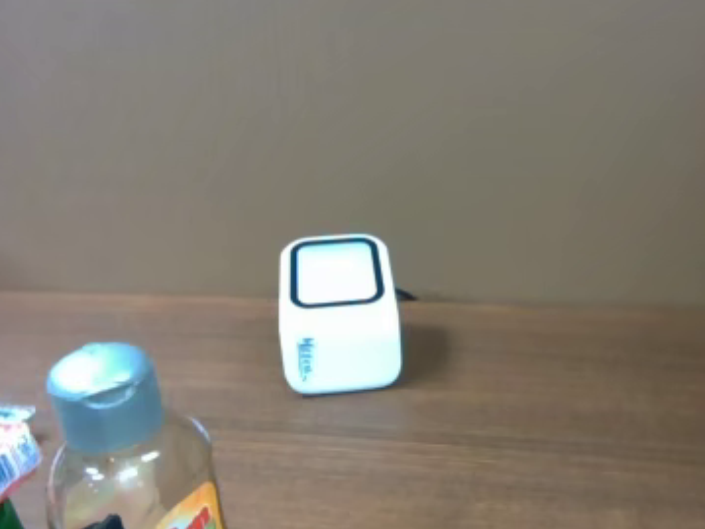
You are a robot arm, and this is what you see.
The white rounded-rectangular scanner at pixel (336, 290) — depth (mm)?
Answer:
499
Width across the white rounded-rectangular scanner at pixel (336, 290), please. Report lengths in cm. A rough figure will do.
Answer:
9
